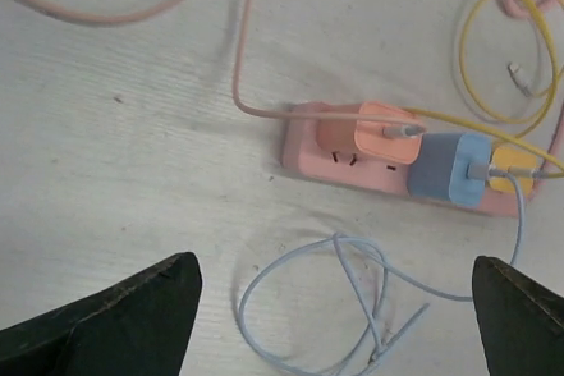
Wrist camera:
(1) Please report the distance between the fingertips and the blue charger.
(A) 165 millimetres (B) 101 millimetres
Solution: A
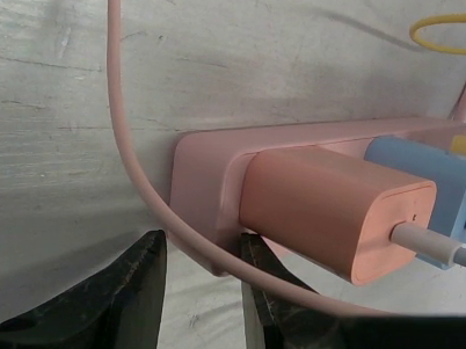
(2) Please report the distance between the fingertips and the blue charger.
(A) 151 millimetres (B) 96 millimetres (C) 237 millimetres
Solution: B
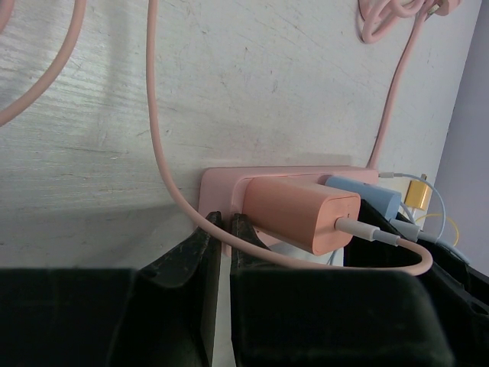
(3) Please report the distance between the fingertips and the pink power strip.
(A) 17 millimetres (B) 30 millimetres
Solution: A
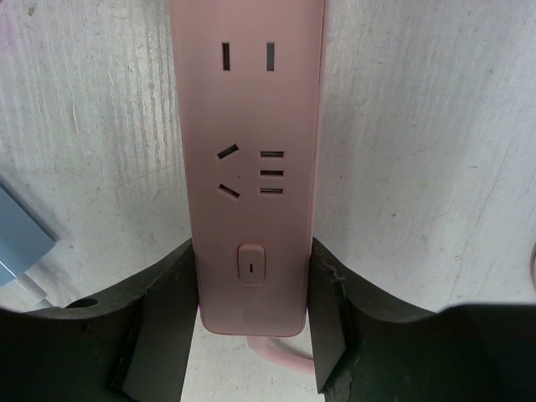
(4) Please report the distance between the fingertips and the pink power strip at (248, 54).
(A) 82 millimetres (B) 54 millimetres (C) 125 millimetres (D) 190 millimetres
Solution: A
